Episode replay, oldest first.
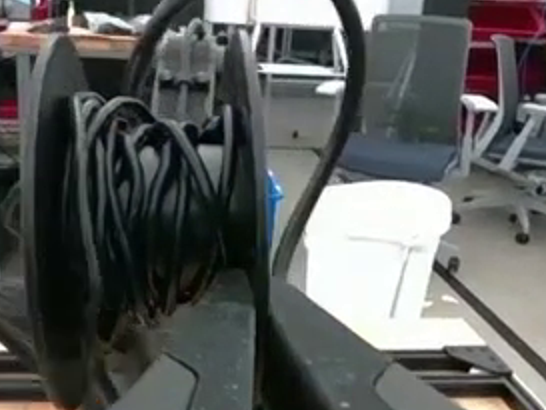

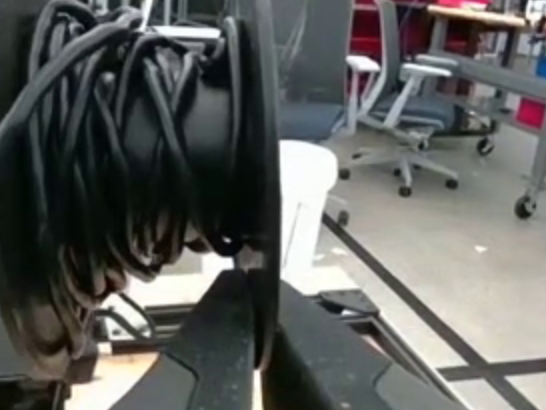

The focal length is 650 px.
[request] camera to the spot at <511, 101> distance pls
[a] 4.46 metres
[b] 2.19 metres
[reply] [a] 4.46 metres
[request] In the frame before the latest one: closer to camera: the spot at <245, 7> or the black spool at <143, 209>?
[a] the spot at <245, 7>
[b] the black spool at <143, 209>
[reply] [b] the black spool at <143, 209>
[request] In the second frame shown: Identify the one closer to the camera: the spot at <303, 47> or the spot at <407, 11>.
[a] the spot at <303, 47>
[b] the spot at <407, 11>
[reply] [a] the spot at <303, 47>
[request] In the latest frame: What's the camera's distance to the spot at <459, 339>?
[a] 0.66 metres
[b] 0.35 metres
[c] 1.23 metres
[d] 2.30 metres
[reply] [d] 2.30 metres
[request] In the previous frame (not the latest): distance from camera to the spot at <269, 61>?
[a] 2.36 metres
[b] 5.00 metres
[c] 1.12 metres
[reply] [b] 5.00 metres
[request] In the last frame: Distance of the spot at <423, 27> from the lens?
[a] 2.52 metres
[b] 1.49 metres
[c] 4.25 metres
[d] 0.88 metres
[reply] [c] 4.25 metres
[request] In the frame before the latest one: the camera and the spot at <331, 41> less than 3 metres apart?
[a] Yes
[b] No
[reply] [b] No
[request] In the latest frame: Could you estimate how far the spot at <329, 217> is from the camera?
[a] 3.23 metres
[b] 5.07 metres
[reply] [a] 3.23 metres
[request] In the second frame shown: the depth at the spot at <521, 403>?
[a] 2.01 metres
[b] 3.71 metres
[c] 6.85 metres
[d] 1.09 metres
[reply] [a] 2.01 metres
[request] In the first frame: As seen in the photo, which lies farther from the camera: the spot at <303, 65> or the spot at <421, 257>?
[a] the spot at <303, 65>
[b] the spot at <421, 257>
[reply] [a] the spot at <303, 65>
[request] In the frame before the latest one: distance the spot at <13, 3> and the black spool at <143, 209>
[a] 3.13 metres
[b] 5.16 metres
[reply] [a] 3.13 metres
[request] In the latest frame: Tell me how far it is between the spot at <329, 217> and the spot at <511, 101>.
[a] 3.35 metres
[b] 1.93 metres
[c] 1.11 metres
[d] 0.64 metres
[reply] [b] 1.93 metres
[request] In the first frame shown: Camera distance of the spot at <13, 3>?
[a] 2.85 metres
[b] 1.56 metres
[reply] [a] 2.85 metres
